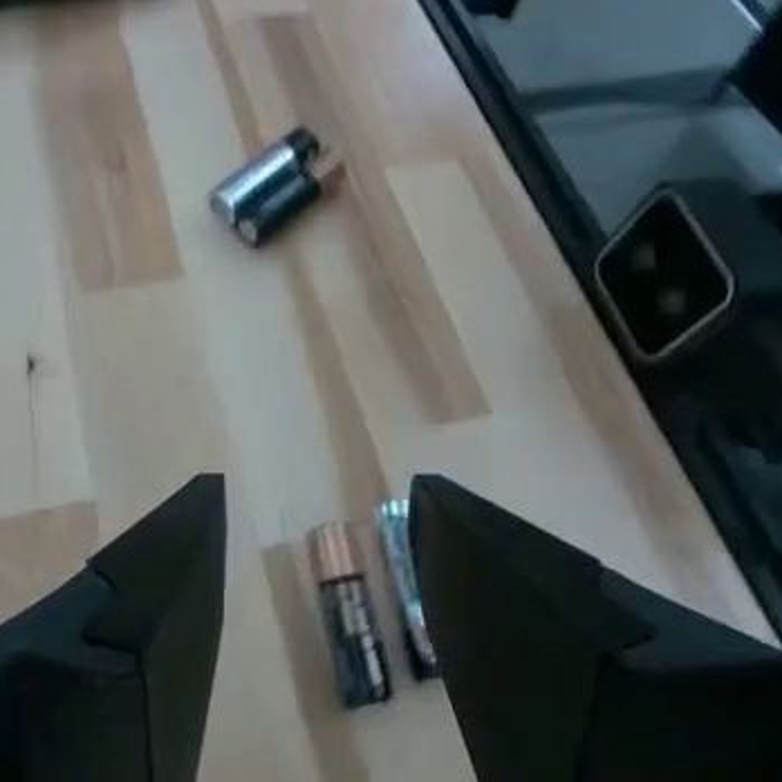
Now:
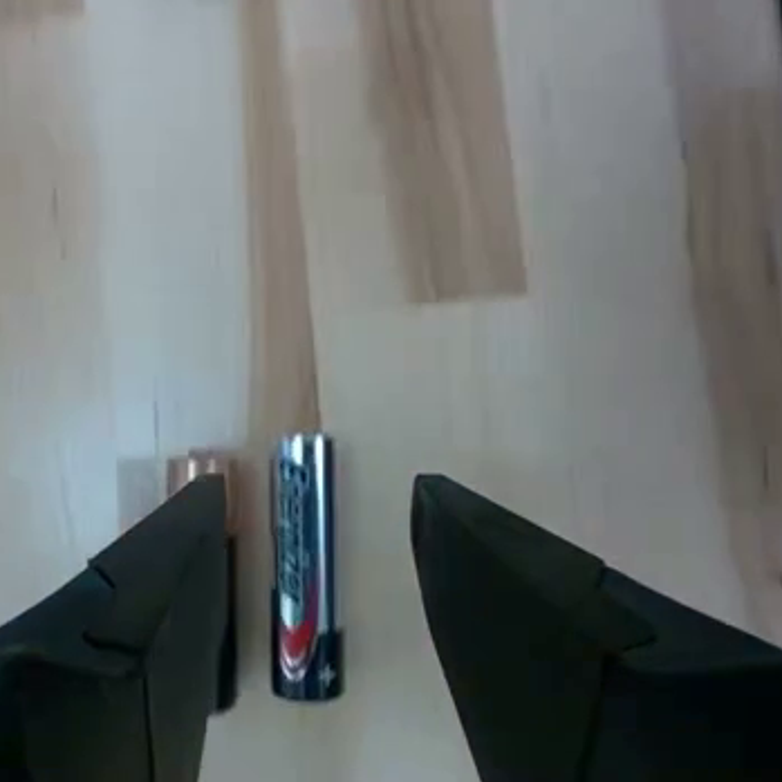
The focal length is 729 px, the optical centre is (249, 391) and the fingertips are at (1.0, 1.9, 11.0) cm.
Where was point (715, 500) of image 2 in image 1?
[637, 526]
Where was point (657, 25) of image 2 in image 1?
[513, 273]
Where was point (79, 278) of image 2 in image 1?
[210, 431]
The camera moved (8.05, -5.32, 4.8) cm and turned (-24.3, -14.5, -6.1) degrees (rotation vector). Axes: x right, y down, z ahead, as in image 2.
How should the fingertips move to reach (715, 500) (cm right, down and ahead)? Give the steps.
Match in image 1: (637, 526)
Lens distortion: small
With the camera's turn undone = (637, 526) rotated by (24.3, 14.5, 6.1) degrees = (915, 267)
Shift in y = 267 - 500 = -233 px
Pixels from centre = 267 - 391 = -124 px
Depth = (focal length * move down - pixels from centre * move ahead) / shift = (729 * (-5.32) - (-124) * 4.8) / (-233) = (-3878.28 - (-595.2)) / (-233) = -3283.08 / (-233) = 14.1 cm
Right of the camera = (x - centre x) * depth / focal length = (715 - 249) * 14.1 / 729 = 9.0 cm
Down from the camera = (y - centre y) * depth / focal length = (500 - 391) * 14.1 / 729 = 2.1 cm
Offset = (right, down, depth) - fingertips = (9.0, 2.1, 14.1) - (1.0, 1.9, 11.0) = (8.0, 0.2, 3.1) cm
Would the fingertips close on that exact spot? no
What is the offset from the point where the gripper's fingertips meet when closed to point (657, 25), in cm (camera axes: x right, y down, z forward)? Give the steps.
Match in image 1: (513, 273)
Lens distortion: small
With the camera's turn undone = (513, 273) rotated by (24.3, 14.5, 6.1) degrees = (867, -90)
Shift in x = 867 - 657 = 210 px
Pixels from centre = 867 - 249 = 618 px
Depth = (focal length * move right - pixels from centre * move ahead) / shift = (729 * 8.05 - 618 * 4.8) / 210 = (5868.45 - 2966.4) / 210 = 2902.05 / 210 = 13.8 cm
Right of the camera = (x - centre x) * depth / focal length = (657 - 249) * 13.8 / 729 = 7.7 cm
Down from the camera = (y - centre y) * depth / focal length = (25 - 391) * 13.8 / 729 = -6.9 cm
Offset = (right, down, depth) - fingertips = (7.7, -6.9, 13.8) - (1.0, 1.9, 11.0) = (6.7, -8.8, 2.8) cm
Would the fingertips close on that exact spot? no
